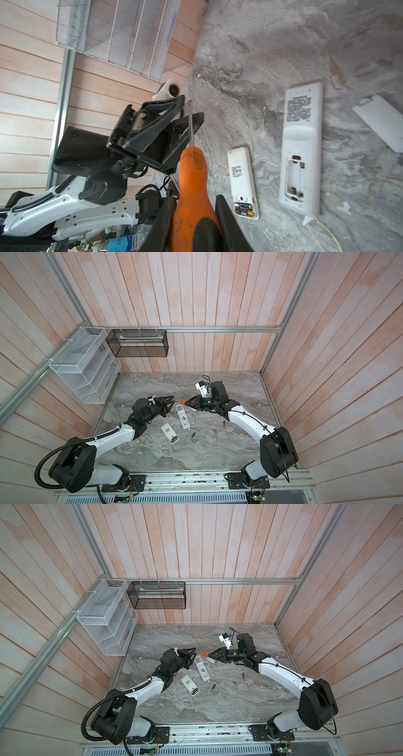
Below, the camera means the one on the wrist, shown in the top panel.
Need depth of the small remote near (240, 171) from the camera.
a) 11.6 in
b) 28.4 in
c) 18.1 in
a) 11.6 in
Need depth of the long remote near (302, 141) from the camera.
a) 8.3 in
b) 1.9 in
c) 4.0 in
a) 8.3 in
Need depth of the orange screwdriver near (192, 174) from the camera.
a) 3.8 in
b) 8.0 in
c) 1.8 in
a) 3.8 in
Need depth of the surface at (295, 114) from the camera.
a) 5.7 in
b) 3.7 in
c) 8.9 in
c) 8.9 in
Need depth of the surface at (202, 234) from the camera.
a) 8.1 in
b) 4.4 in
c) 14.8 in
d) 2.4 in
d) 2.4 in
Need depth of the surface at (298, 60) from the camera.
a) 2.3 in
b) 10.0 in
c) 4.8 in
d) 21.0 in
b) 10.0 in
